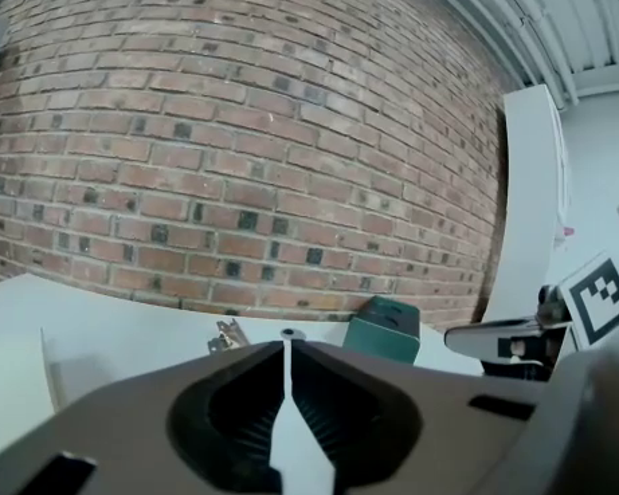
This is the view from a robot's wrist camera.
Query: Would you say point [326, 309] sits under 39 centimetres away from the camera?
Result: No
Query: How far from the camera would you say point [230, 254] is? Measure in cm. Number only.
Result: 43.5
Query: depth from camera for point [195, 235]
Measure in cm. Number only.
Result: 40.1
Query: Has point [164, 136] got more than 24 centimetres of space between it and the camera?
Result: Yes
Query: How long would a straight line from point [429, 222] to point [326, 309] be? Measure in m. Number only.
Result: 0.451
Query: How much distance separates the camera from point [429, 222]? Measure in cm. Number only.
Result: 64.8
